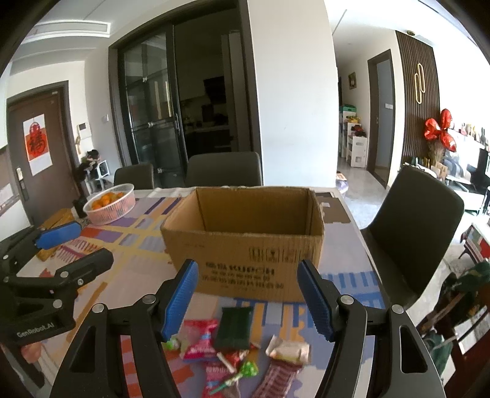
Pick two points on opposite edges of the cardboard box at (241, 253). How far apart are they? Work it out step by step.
True span ≈ 19.9 cm
Opposite edges: (240, 297), (243, 187)
Span in the image = √((243 - 240)² + (297 - 187)²) = 110 px
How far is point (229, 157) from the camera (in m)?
0.851
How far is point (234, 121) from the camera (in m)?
1.563
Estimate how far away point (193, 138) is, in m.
3.159
